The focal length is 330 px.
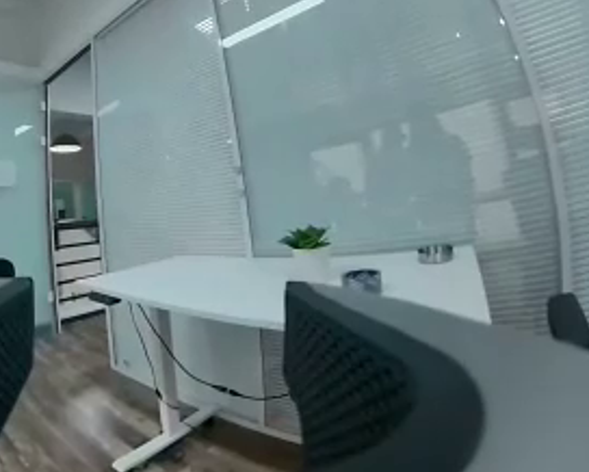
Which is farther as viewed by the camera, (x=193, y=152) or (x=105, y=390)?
(x=105, y=390)

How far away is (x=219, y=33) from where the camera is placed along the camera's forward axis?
128.0 centimetres

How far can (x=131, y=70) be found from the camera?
1.550 meters

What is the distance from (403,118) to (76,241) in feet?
8.502

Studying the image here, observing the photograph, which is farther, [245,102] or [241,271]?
[245,102]

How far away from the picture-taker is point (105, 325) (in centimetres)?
260.7

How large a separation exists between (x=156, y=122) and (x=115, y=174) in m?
0.464

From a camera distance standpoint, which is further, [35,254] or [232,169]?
[35,254]

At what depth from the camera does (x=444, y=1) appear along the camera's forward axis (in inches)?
37.29

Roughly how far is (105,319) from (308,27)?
2.859m

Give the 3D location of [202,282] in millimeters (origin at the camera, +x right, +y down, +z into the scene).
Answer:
(-271, 151, 1016)

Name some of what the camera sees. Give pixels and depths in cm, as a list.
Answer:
- little potted plant (306,239): 94.4 cm

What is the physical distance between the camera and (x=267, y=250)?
4.561 ft

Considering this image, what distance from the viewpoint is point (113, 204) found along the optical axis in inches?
69.14

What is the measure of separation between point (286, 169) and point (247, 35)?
2.005ft

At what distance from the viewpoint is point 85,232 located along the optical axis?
8.119ft

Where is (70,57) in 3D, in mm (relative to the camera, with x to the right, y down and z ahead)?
(-1611, -1291, 1770)

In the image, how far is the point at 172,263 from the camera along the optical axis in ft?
4.437
